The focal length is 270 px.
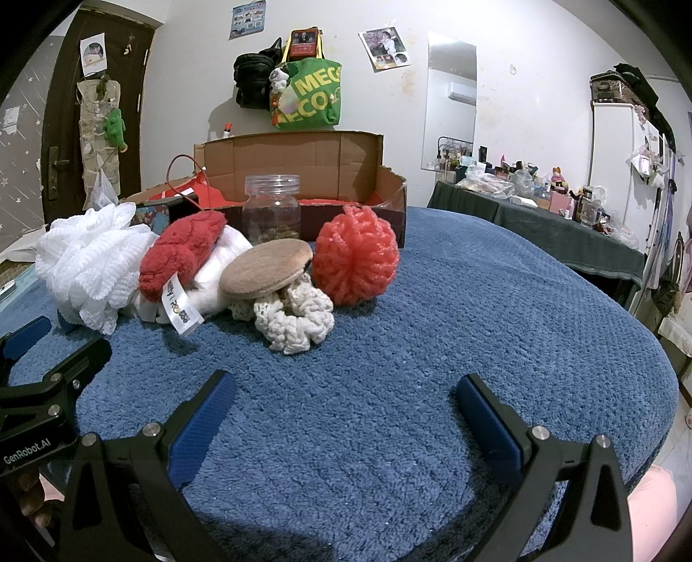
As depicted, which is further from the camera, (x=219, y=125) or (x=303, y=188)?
(x=219, y=125)

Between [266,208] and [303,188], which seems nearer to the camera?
[266,208]

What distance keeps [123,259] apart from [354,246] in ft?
0.462

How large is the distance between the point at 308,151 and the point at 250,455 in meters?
0.486

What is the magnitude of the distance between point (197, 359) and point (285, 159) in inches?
17.32

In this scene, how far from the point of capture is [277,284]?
4.71 inches

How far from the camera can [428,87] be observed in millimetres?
1010

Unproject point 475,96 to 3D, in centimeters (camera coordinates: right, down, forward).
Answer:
(71.1, -112.3, 100.5)

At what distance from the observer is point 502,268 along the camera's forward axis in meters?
0.236

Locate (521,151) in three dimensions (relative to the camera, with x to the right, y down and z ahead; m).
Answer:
(1.041, -0.887, 1.136)

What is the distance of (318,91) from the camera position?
0.921 m

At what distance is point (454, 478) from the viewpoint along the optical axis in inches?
2.70

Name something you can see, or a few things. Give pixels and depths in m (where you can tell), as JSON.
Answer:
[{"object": "red-orange mesh scrubber", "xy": [356, 255]}, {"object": "cream crocheted scrunchie", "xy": [294, 318], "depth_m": 0.122}, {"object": "red knitted cap", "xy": [182, 255], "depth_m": 0.120}, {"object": "clear plastic jar", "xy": [271, 208]}, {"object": "open cardboard box", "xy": [303, 173]}]

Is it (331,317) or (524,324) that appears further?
(524,324)

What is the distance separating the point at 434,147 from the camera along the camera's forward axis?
1184 millimetres

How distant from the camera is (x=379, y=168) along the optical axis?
0.416 metres

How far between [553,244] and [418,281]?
2.978 feet

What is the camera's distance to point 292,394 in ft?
0.329
